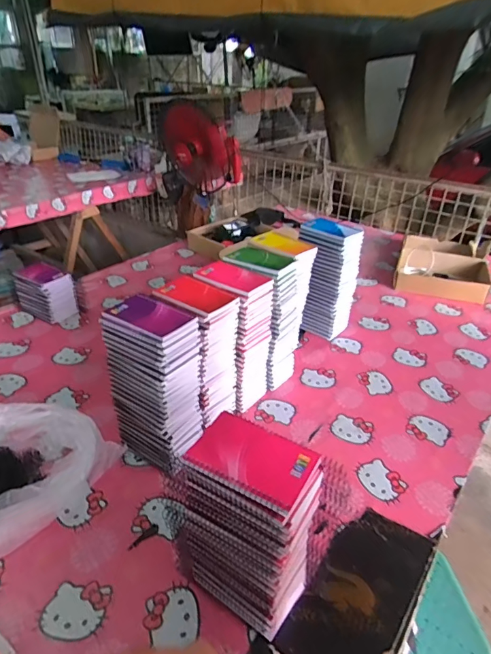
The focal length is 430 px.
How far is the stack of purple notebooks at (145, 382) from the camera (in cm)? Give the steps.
Endpoints: (148, 295), (162, 471)
True size ≈ 30.7 cm
Size in pixels = √((162 - 148)² + (471 - 295)²) = 177 px
Distance from the camera = focal length × true size / size in pixels = 430 × 30.7 / 177 = 74.6 cm
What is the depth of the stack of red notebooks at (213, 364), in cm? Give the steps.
Endpoints: (181, 275), (234, 412)
True size ≈ 27.3 cm
Size in pixels = √((234 - 181)² + (412 - 275)²) = 147 px
Distance from the camera = focal length × true size / size in pixels = 430 × 27.3 / 147 = 79.9 cm
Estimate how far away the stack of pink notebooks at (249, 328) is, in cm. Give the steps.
Endpoints: (219, 260), (262, 397)
True size ≈ 29.5 cm
Size in pixels = √((262 - 219)² + (397 - 260)²) = 144 px
Distance from the camera = focal length × true size / size in pixels = 430 × 29.5 / 144 = 88.1 cm
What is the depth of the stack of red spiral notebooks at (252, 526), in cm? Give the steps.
Endpoints: (259, 426), (228, 608)
True size ≈ 23.6 cm
Size in pixels = √((259 - 228)² + (608 - 426)²) = 185 px
Distance from the camera = focal length × true size / size in pixels = 430 × 23.6 / 185 = 54.9 cm
